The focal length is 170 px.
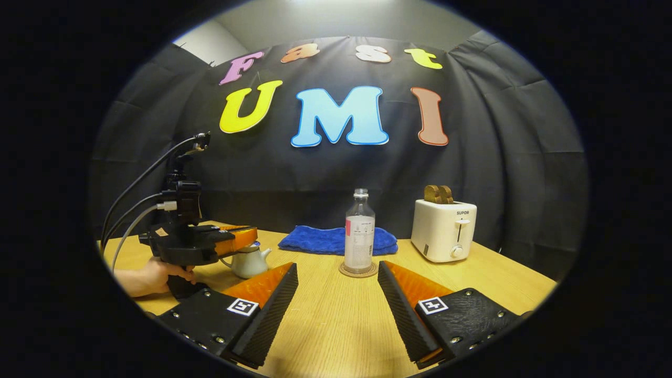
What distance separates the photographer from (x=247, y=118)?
0.56m

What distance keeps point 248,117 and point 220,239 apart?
0.61 meters

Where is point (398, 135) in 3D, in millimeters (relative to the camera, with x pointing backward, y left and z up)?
(-531, -219, 232)

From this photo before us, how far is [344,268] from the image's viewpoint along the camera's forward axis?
0.33 metres

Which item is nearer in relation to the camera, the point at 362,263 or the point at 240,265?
the point at 240,265

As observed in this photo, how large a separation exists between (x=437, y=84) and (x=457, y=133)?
0.30 m

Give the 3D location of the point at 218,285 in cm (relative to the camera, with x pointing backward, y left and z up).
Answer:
(-20.3, 21.9, -19.5)

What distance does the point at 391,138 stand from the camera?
0.53 meters

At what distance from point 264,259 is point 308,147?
1.411ft

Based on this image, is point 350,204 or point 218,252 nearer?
point 218,252

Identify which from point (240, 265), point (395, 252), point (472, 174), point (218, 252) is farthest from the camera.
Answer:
point (472, 174)

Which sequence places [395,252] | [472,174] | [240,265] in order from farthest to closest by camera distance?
[472,174]
[395,252]
[240,265]

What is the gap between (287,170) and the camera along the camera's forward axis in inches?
22.14

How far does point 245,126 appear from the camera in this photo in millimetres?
560

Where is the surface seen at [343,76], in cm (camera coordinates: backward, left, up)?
(-54.7, -3.0, 56.5)

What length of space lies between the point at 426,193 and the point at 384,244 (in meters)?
0.20

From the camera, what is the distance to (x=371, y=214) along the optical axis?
303 millimetres

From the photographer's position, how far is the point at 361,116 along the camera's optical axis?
1.771 ft

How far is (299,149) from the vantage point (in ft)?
1.83

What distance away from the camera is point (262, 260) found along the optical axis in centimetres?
26.6

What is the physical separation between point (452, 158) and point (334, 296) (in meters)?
0.65

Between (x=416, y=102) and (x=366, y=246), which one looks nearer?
(x=366, y=246)

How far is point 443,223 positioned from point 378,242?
185 mm
